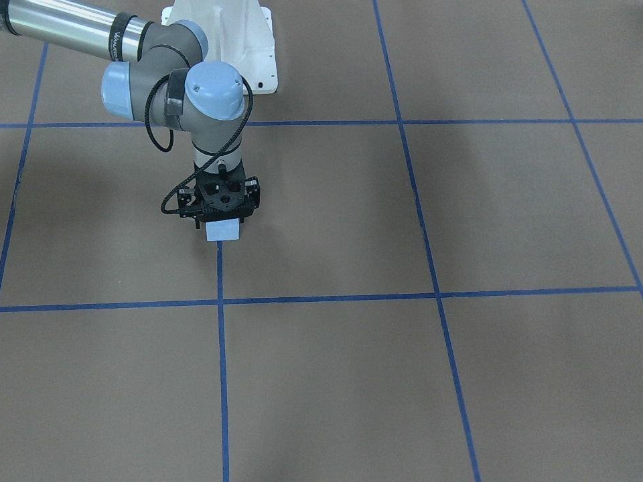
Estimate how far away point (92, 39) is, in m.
0.71
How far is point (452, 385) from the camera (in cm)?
79.0
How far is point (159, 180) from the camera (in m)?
0.93
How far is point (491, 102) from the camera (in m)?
1.06
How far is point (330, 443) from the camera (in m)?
0.75
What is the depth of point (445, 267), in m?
0.88
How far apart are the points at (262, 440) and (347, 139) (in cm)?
63.0
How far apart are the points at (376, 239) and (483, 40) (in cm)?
63.6
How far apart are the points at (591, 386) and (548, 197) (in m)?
0.38
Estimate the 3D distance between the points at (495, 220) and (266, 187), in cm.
46.6
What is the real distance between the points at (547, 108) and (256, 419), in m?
0.95
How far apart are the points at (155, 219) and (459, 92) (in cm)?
75.2
